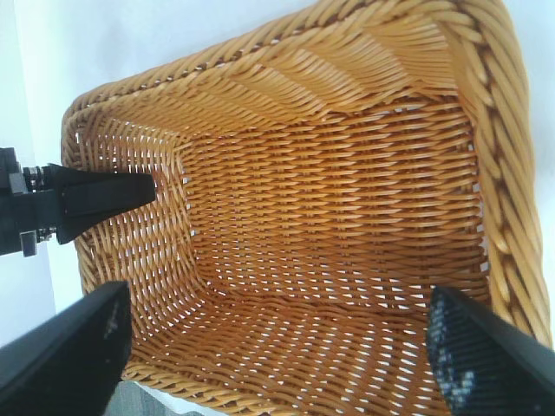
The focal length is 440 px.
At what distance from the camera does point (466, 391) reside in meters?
0.100

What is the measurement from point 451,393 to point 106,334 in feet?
0.272

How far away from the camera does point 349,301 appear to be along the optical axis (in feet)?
0.905

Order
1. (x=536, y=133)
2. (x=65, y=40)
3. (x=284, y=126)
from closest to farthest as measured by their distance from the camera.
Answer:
(x=536, y=133), (x=284, y=126), (x=65, y=40)

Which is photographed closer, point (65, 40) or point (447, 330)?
point (447, 330)

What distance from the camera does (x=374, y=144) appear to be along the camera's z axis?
255 millimetres

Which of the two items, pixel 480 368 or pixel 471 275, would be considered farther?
pixel 471 275

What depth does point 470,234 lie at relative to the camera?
230mm

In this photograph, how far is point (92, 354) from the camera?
97mm

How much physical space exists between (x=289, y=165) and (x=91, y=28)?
0.298 meters

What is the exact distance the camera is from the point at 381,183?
0.255m

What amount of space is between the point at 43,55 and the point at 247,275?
397 mm

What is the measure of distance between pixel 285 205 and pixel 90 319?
0.690 ft

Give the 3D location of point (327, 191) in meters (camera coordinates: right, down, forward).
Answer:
(0.029, -0.005, 0.279)

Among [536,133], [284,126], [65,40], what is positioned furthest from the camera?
[65,40]

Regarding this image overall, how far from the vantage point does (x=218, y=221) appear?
13.52 inches

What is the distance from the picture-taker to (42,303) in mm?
606

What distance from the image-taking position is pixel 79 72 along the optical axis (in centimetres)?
48.3

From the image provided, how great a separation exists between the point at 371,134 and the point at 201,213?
0.158m

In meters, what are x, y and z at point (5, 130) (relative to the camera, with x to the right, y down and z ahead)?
(-0.374, -0.092, 0.611)

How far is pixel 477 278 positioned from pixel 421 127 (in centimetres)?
8.3

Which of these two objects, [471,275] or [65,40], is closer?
[471,275]

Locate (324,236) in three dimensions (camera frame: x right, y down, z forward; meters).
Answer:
(0.028, 0.024, 0.284)
